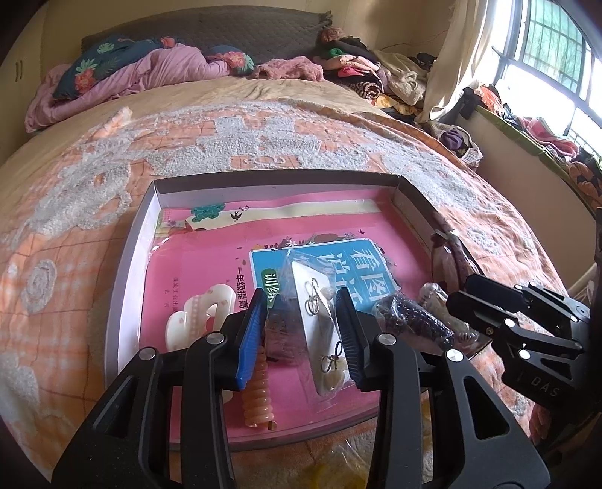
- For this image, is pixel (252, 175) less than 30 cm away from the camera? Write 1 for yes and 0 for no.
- 1
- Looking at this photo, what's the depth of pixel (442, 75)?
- About 112.2 cm
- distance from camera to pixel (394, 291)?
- About 19.1 cm
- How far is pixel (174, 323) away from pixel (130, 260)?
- About 7.2 cm
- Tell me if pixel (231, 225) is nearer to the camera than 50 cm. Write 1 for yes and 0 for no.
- 1
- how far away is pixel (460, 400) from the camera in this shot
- About 4.2 cm
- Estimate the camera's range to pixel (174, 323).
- About 11.1 cm
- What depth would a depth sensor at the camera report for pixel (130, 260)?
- About 14.1 cm
